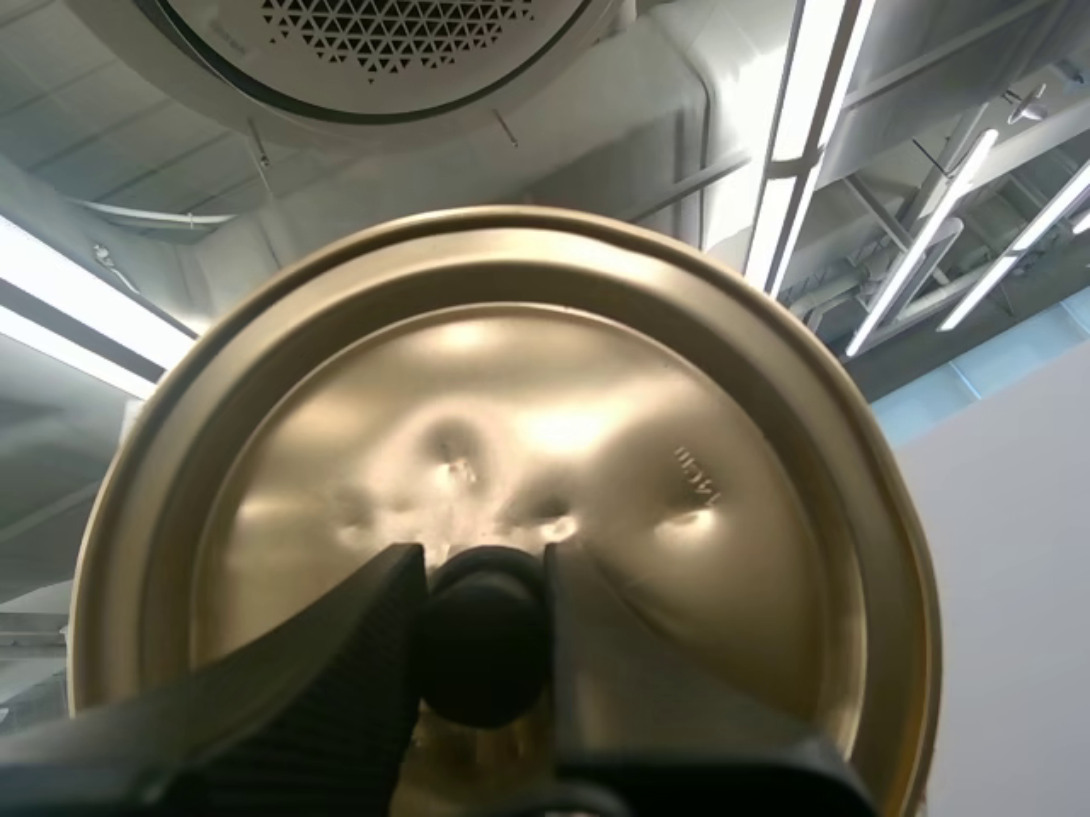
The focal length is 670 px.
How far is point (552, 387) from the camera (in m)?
0.14
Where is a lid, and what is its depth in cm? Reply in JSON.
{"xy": [528, 378], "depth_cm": 14.3}
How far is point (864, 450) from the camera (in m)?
0.13
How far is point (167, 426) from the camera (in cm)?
13.7
